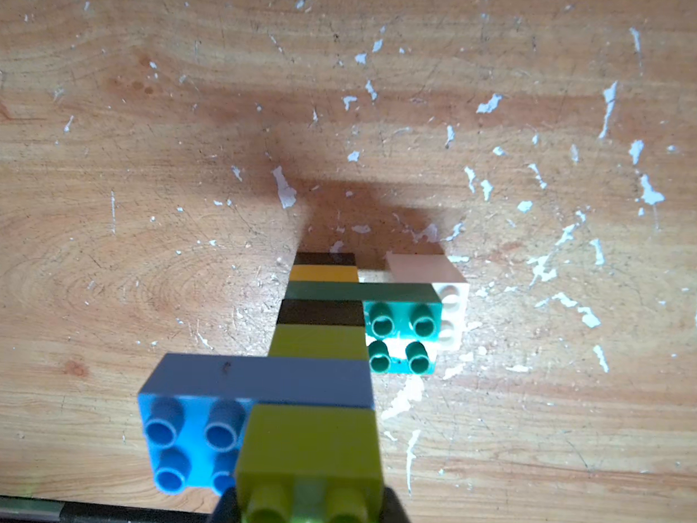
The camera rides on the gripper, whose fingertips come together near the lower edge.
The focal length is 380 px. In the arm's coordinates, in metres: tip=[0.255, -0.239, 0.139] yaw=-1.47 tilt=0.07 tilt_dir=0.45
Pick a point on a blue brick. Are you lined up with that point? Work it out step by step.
Blue brick: pixel (200, 393)
Going straight down, the gripper lands at: (305, 505)
Error right in the image ≈ -0.025 m
Error up in the image ≈ 0.029 m
Image right, in the arm's axes = (cos(yaw), sin(yaw)) = (cos(-1.47), sin(-1.47)) = (0.101, -0.995)
Image up, in the arm's axes = (-sin(yaw), cos(yaw)) = (0.995, 0.101)
Move = error right × image right + error up × image up = -0.025 × (0.101, -0.995) + 0.029 × (0.995, 0.101) = (0.026, 0.028) m
New position = tip + move = (0.255, -0.239) + (0.026, 0.028) = (0.281, -0.211) m
Distance to move = √(0.026² + 0.028²) = 0.038 m
Lined up (within 0.02 m)? 0.038 ≥ 0.02, so no
